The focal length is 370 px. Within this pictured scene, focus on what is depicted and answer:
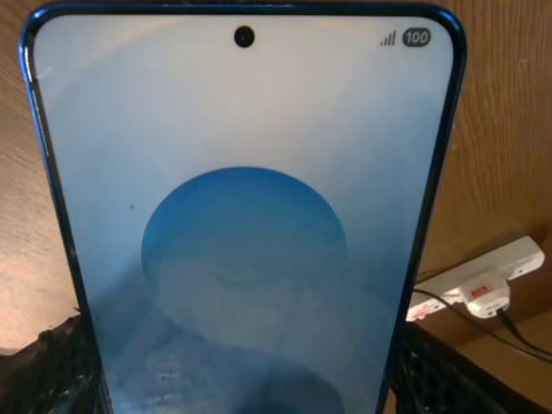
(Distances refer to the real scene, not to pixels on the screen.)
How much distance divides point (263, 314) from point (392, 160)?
44mm

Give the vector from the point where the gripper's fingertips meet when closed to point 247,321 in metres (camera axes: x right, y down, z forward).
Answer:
(0.000, -0.007, -0.009)

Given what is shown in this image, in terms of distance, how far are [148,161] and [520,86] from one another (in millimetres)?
296

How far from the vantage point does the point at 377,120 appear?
0.068 metres

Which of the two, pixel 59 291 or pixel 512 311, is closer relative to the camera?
pixel 59 291

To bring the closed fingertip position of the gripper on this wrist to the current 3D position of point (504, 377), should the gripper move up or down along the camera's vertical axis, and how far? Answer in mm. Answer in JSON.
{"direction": "down", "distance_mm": 302}

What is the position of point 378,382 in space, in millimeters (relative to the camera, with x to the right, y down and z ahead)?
(26, 45, 96)

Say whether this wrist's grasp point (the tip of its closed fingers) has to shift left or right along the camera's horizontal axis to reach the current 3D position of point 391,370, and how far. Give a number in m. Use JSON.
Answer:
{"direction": "right", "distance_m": 0.036}

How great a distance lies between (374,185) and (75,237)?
0.199 feet

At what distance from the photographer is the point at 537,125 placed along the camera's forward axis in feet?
1.027

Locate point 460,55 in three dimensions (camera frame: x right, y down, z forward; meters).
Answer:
(0.031, -0.026, 0.065)

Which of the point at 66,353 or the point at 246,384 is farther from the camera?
the point at 246,384

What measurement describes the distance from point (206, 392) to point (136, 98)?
0.241 ft

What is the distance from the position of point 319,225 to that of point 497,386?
0.042m

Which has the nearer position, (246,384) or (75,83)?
(75,83)

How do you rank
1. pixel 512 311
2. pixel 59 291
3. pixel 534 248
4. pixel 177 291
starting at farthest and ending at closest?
pixel 512 311 > pixel 534 248 > pixel 59 291 > pixel 177 291

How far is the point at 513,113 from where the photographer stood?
0.294m

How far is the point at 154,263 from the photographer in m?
0.078

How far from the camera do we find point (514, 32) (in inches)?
9.37

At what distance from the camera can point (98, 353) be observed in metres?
0.089

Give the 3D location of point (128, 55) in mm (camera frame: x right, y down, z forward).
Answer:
(-25, -25, 61)

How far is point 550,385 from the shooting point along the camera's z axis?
718 mm

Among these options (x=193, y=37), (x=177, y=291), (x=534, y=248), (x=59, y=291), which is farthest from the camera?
(x=534, y=248)

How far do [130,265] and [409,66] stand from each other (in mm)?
66

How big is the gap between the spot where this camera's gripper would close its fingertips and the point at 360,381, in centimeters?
3.0

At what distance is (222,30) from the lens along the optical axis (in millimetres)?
61

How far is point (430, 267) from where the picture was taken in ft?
1.536
